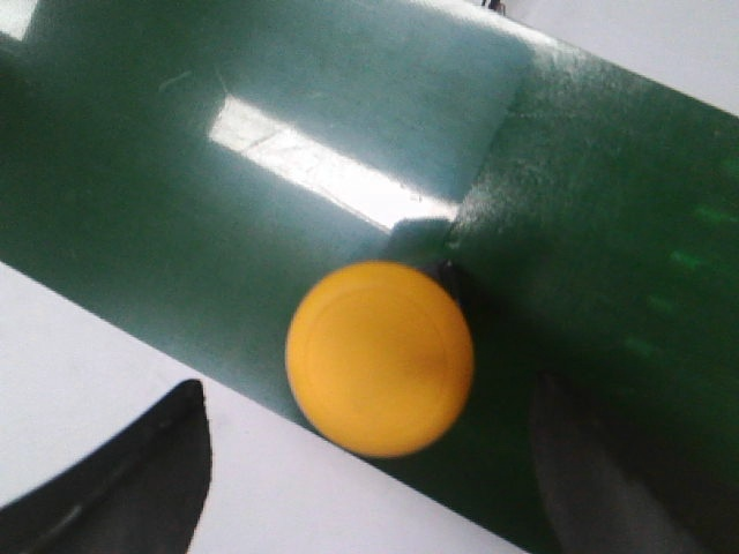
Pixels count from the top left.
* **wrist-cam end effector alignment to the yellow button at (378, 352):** 0.0 inches to the left; 0.6 inches up
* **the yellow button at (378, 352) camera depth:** 4.4 inches
